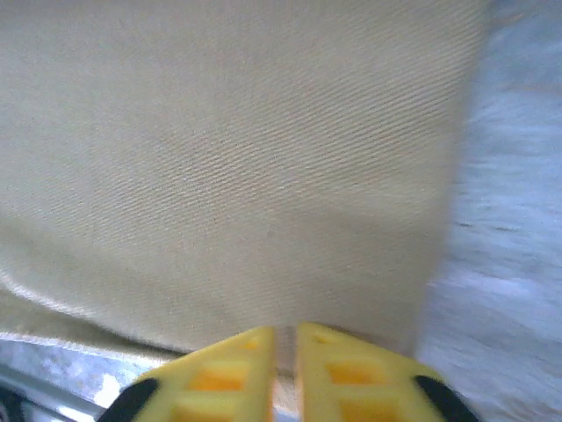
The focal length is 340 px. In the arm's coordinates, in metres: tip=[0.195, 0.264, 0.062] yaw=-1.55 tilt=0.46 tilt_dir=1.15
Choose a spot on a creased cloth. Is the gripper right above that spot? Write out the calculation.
Creased cloth: at (223, 167)
Going straight down, the gripper lands at: (325, 284)
Gap right in the image ≈ -0.041 m
Gap up in the image ≈ 0.042 m
Image right, in the arm's axes = (cos(yaw), sin(yaw)) = (cos(-1.55), sin(-1.55)) = (0.021, -1.000)
Image up, in the arm's axes = (-sin(yaw), cos(yaw)) = (1.000, 0.021)
Move = gap right · image right + gap up · image up = -0.041 · (0.021, -1.000) + 0.042 · (1.000, 0.021) = (0.041, 0.042) m
Goal = tip + move = (0.195, 0.264) + (0.041, 0.042) = (0.236, 0.306) m
Length of the move = √(0.041² + 0.042²) = 0.059 m
Lined up (within 0.02 m)? 0.059 ≥ 0.02, so no
